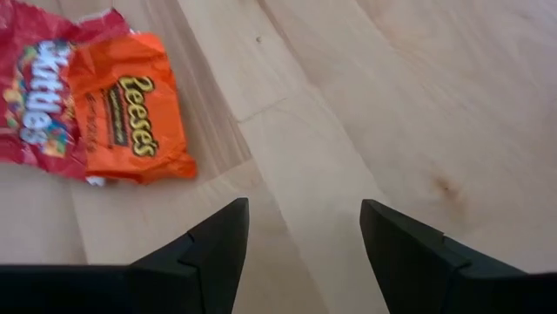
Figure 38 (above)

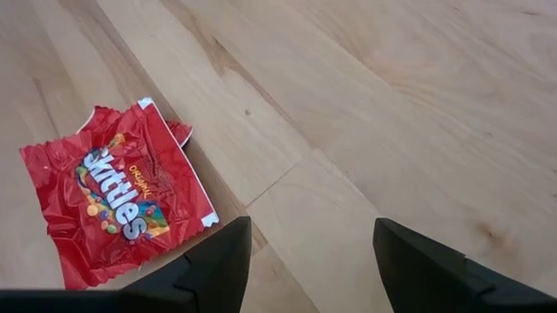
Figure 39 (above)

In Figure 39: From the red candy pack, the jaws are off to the right as seen in the photo.
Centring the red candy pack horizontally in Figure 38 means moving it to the right.
